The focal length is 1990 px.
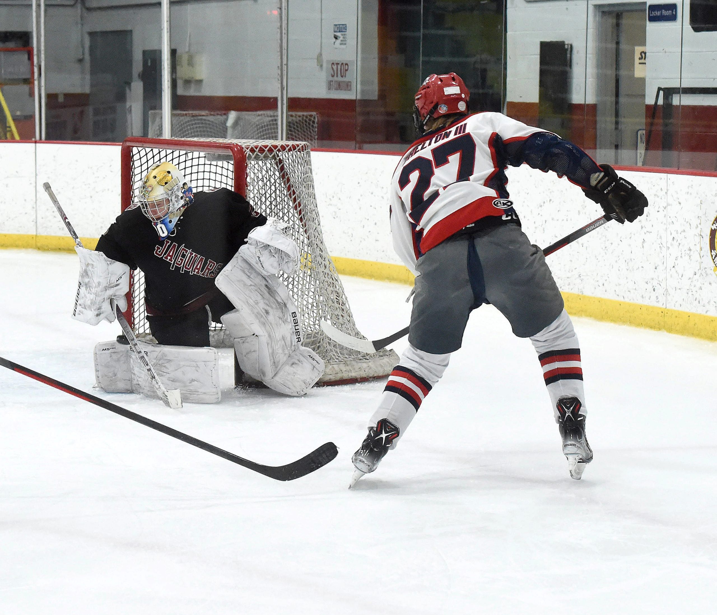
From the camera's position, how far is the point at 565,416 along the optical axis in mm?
4652

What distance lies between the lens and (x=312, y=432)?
5668mm

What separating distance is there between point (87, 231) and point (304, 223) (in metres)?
6.77

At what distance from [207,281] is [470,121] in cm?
201

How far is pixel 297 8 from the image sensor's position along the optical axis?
13.0 metres

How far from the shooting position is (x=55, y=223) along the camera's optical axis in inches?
539

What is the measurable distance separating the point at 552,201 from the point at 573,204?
0.81 ft

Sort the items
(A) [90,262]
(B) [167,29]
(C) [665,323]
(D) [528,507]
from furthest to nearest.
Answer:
(B) [167,29] > (C) [665,323] > (A) [90,262] > (D) [528,507]

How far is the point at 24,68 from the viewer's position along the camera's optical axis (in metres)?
14.3

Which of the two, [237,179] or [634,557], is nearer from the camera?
[634,557]

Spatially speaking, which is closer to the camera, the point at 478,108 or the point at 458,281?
the point at 458,281

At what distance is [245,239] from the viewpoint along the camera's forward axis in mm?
6371

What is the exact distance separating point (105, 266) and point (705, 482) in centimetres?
226

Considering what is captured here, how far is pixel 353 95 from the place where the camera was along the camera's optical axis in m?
12.6

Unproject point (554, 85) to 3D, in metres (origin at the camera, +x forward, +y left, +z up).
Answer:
(10.44, -1.03, 1.16)

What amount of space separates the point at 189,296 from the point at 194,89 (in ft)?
25.9

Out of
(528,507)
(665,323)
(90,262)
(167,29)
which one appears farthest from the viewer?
(167,29)

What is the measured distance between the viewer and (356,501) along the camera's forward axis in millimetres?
4484

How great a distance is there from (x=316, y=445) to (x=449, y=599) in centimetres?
198

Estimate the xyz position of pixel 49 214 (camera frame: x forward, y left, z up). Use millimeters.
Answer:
(13687, 2131, 640)

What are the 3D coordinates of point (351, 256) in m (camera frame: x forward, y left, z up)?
(11.90, 0.04, 0.30)

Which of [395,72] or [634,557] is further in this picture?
[395,72]

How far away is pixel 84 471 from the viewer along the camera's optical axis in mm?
4949
